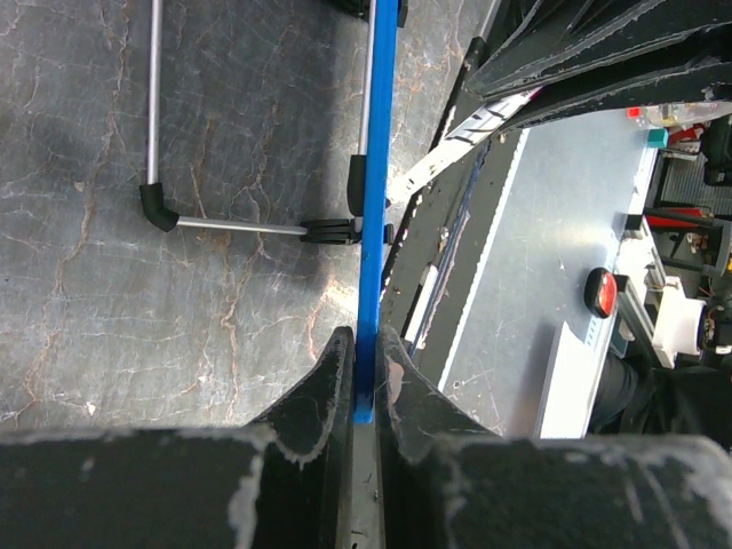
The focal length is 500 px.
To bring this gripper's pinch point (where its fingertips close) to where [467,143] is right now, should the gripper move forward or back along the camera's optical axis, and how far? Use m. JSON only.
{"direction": "forward", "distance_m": 0.040}

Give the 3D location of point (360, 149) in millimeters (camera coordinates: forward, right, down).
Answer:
(350, -3, -88)

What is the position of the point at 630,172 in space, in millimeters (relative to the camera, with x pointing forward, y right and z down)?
(822, 444, -172)

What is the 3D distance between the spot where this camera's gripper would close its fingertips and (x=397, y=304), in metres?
0.256

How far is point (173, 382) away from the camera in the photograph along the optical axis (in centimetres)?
26.9

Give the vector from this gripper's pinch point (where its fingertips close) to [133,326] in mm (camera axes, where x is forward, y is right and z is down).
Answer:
(101, -117, 7)

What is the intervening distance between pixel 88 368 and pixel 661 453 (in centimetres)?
25.5

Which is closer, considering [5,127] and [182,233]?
[5,127]

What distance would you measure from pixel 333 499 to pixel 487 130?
157mm

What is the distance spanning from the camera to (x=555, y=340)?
2.074 feet

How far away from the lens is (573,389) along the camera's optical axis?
665 millimetres

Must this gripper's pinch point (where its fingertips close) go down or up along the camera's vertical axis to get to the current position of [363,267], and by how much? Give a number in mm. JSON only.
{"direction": "up", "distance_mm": 21}

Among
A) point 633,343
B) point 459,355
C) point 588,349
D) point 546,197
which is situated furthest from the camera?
point 633,343

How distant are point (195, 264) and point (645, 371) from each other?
1.009 m

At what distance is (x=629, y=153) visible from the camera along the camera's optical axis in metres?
0.811

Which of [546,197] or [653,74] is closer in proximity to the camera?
[653,74]

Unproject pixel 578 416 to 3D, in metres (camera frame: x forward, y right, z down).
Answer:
(0.684, 0.296, 0.199)

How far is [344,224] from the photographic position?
1.127 feet

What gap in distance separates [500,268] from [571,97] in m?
0.358

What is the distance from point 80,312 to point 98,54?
119mm

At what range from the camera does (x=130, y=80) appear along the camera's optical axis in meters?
0.236

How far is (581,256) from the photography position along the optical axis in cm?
69.2

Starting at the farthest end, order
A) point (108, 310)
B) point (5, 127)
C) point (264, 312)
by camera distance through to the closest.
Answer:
1. point (264, 312)
2. point (108, 310)
3. point (5, 127)

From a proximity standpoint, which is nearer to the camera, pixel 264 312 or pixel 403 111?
pixel 264 312

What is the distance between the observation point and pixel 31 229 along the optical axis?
21.3cm

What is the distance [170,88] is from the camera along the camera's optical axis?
9.84 inches
